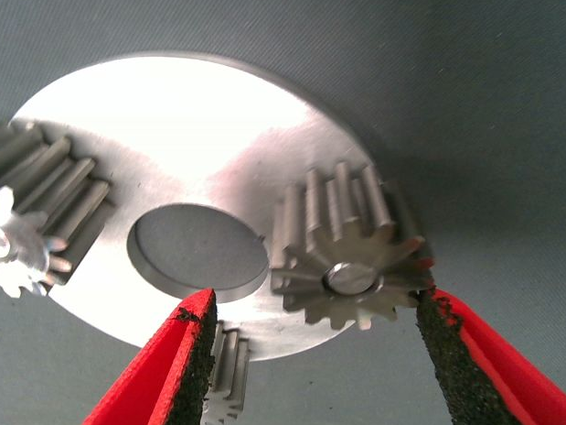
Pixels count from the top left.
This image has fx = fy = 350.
- What's the distance to point (93, 27) from the camera position? (in cm) Roughly is fine. Tell me briefly.
- Roughly 8 cm from the viewpoint.
- How far does point (457, 392) lie from the point of view of this shot? (in cm) Roughly is fine. Tell me briefly.
- 7 cm from the camera.
- Need the closer of point (186, 406) and point (21, 390) to the camera. Answer in a sentence.
- Point (186, 406) sits closer.
- camera distance: point (450, 224) less than point (3, 190)?
- nope
- Find the distance between point (156, 32) and the camera. (in cm) Roughly is fine. Tell me briefly.
- Depth: 8 cm.
- I want to know how far point (93, 27) is from point (186, 406). (in cm) Roughly is fine. Tell me briefly.
- About 9 cm apart.
- How far apart are point (450, 224) and point (3, 190) in real space, point to point? (in cm) Roughly is fine. Answer in a sentence.
- It comes to 13 cm.
